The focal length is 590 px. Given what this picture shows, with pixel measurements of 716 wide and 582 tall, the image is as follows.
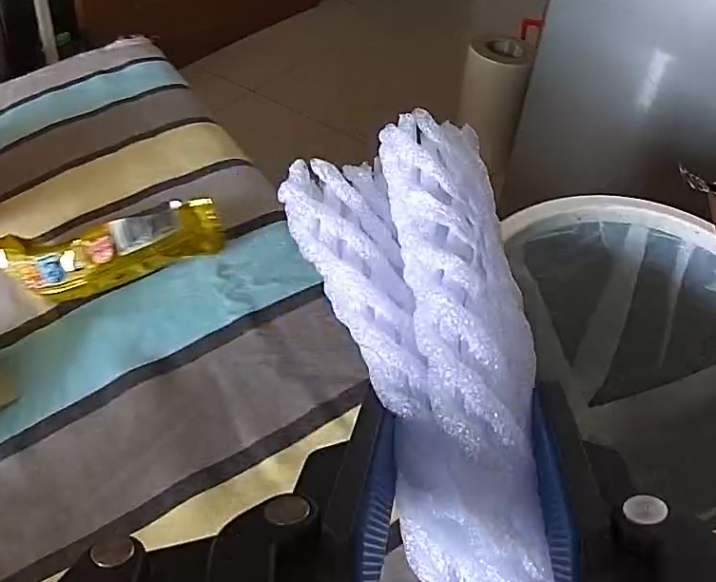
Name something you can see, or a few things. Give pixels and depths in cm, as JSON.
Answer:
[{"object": "yellow snack wrapper", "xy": [105, 247], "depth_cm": 22.8}, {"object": "striped tablecloth", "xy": [143, 342], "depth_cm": 22.8}, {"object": "bin", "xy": [570, 219], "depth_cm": 35.1}]

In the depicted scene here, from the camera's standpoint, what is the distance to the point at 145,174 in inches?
11.73

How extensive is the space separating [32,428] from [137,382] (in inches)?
1.93

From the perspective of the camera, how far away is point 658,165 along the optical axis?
69.9 centimetres

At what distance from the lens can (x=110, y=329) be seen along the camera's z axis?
0.231 metres

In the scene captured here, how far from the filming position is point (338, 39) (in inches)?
57.96

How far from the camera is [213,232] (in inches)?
10.01

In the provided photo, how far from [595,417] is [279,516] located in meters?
0.423

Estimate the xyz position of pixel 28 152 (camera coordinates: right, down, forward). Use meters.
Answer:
(-0.207, -0.078, 0.311)

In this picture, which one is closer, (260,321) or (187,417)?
(187,417)

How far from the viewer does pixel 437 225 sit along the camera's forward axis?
0.110 metres

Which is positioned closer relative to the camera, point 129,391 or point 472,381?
point 472,381

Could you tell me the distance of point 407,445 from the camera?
0.339 feet

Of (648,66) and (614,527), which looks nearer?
(614,527)

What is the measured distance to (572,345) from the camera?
17.18 inches

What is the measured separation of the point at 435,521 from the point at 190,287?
17.5 cm

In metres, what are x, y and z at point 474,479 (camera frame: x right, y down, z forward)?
(0.019, 0.033, 0.097)

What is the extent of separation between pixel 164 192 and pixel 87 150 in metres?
0.072
